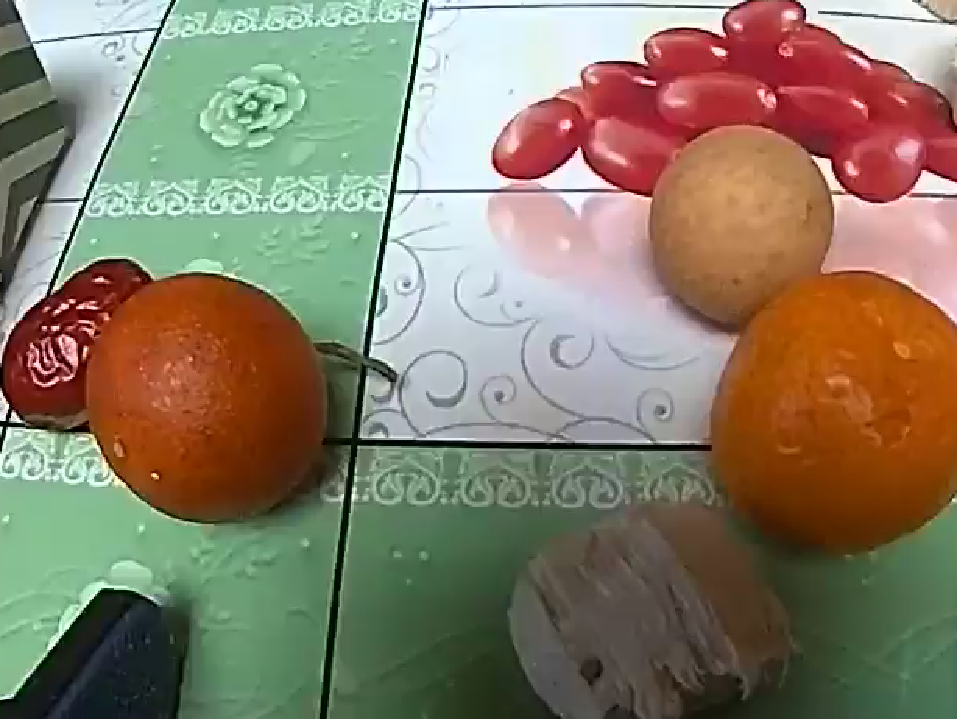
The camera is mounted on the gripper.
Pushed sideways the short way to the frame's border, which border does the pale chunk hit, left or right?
right
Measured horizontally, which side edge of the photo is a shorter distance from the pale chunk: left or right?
right
